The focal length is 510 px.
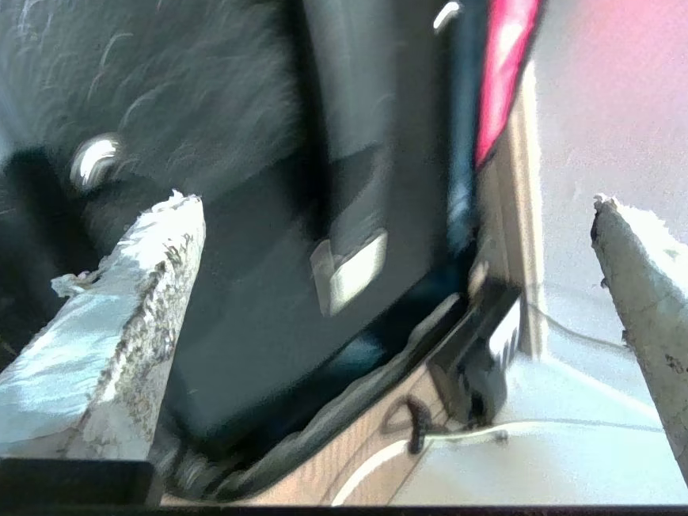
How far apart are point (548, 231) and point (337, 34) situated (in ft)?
1.53

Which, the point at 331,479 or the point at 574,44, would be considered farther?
the point at 331,479

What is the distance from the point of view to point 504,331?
0.72 m

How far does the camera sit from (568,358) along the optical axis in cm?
78.3

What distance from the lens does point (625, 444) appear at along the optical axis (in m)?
0.75

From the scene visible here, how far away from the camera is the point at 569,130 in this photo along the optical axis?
18.30 inches

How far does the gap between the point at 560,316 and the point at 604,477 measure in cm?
25.1

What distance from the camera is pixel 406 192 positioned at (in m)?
0.27

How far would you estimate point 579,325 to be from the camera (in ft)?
2.27

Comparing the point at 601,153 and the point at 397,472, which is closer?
the point at 601,153

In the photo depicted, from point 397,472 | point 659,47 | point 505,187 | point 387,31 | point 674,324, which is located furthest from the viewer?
point 397,472

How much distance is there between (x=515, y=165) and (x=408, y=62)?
351 millimetres

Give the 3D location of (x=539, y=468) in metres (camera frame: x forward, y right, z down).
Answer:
(0.764, 0.298, 0.322)

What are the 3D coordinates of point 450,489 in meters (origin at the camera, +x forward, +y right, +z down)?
(0.788, 0.165, 0.362)

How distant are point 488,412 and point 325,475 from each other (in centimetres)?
27.8

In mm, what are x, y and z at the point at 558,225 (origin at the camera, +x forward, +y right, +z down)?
(568, 244, -37)

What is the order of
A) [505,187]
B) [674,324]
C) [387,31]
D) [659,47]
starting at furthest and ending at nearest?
[505,187], [659,47], [387,31], [674,324]

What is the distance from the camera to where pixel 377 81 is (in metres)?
0.22

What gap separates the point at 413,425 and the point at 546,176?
0.40m

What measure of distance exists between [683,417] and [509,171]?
0.51 meters

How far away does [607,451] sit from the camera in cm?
74.7

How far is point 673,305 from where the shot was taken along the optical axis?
0.09m

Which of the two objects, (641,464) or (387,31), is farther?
(641,464)
